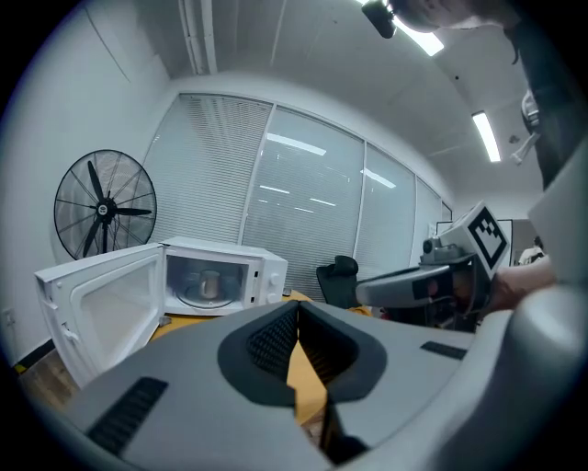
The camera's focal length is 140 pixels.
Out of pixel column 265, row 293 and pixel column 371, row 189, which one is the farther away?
Pixel column 371, row 189
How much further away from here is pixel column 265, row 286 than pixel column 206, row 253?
Around 0.08 m
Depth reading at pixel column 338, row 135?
Around 1.30 m
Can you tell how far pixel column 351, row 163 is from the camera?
Around 1.34 m
